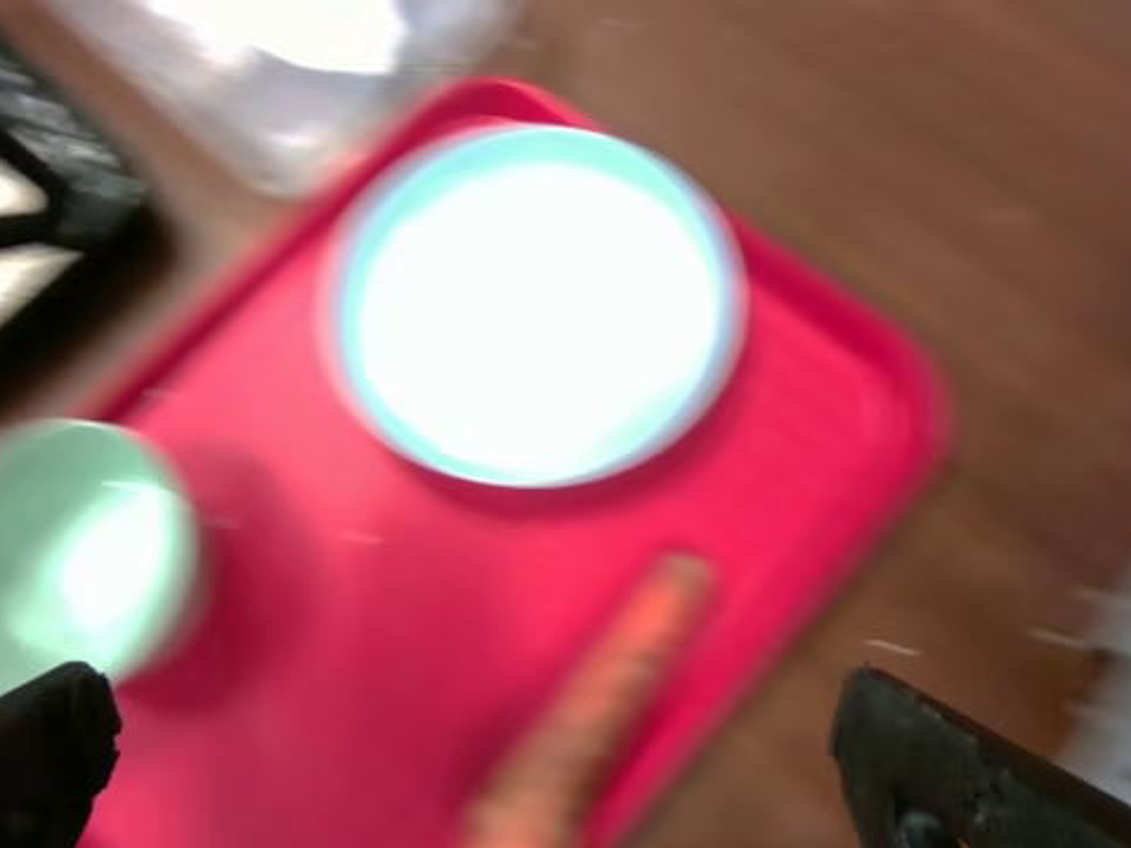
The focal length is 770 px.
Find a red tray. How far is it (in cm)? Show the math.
Location: (419, 589)
Edges: (188, 322), (685, 754)
Size in pixels = sqrt((685 - 188)^2 + (754 - 322)^2) = 659 px
Actual size ≈ 30.2 cm
Distance = focal length * actual size / size in pixels = 770 * 30.2 / 659 = 35.3 cm
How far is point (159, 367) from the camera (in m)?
0.383
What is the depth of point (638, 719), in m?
0.297
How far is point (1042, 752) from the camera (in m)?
0.288
